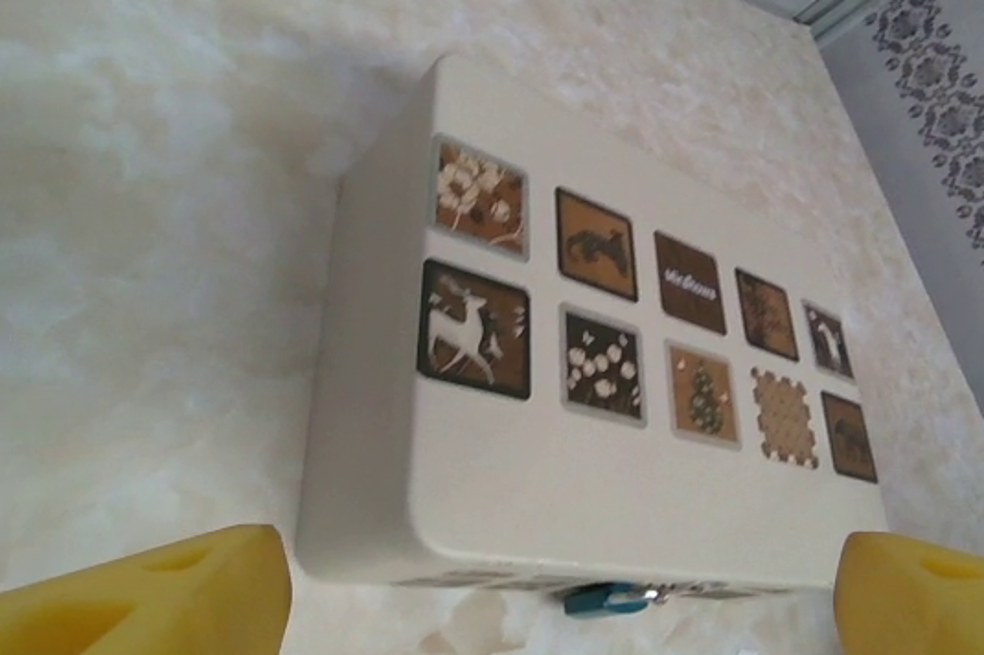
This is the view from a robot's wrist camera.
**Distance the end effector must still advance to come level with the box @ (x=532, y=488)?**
9.7 centimetres

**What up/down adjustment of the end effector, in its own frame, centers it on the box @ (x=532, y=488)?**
Down: 6.9 centimetres

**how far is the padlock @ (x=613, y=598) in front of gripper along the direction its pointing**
12.8 centimetres

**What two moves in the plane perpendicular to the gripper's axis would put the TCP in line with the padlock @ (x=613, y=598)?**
Right: 2.0 centimetres, then down: 15.0 centimetres

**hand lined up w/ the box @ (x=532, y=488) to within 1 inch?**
No

